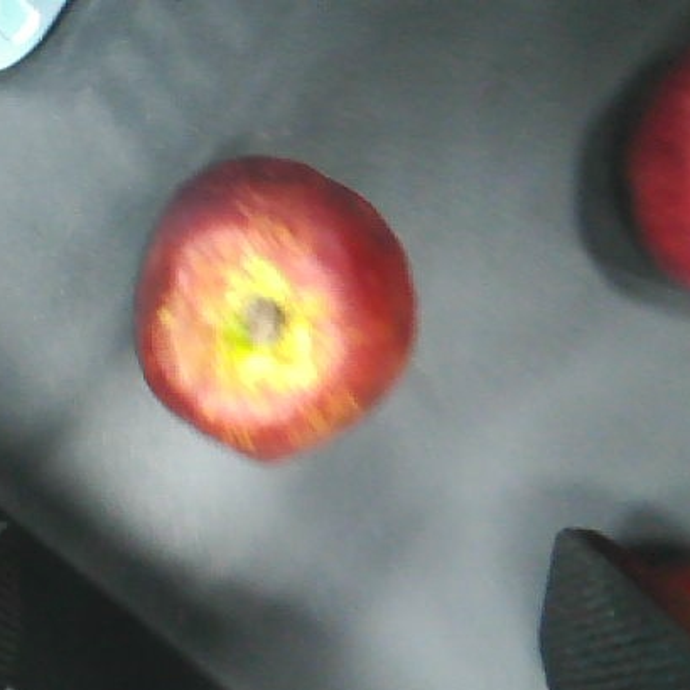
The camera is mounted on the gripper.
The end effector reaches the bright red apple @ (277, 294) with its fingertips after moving 0.00 meters to the left, 0.02 meters up and 0.08 meters forward.
